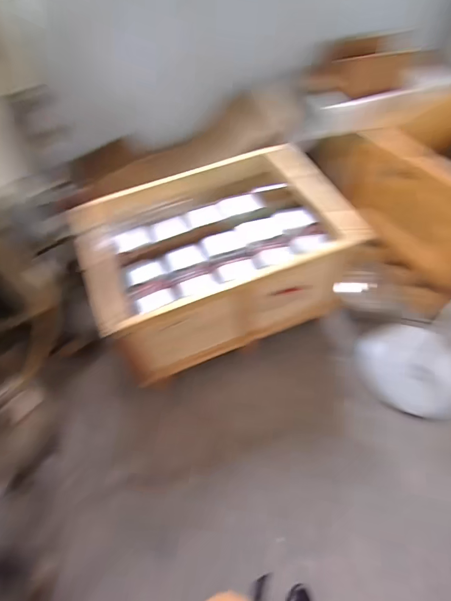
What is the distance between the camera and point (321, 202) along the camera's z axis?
1.408m

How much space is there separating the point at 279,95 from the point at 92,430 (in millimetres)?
1790

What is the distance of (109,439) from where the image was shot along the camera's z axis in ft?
4.984

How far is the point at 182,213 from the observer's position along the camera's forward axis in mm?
1513

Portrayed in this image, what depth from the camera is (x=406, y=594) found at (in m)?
1.098

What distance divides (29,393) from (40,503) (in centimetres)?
47.7

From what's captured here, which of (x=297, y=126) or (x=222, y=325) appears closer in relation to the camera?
(x=222, y=325)

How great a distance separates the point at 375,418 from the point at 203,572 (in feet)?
2.775

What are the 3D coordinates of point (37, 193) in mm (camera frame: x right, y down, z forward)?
(-559, -318, 1015)

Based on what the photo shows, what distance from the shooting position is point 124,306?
1201 mm

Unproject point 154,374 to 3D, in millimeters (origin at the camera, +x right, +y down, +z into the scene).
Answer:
(-289, 301, 1382)

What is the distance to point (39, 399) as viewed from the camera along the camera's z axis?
1100 mm

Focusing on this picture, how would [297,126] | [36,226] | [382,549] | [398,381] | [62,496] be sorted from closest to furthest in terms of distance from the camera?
1. [36,226]
2. [382,549]
3. [62,496]
4. [398,381]
5. [297,126]

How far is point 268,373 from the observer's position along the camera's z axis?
1.463 meters

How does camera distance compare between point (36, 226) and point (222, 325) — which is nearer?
point (36, 226)

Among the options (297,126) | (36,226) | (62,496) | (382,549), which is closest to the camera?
(36,226)

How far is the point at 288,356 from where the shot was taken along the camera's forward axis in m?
1.468

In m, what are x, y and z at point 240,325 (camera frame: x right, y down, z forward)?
(0.062, 0.103, 1.411)

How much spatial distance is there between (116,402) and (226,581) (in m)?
0.830

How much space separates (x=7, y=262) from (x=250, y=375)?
0.996m

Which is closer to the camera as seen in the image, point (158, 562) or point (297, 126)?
point (158, 562)

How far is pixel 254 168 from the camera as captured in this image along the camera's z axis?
153.2 cm

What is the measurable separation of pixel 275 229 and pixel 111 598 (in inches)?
55.96
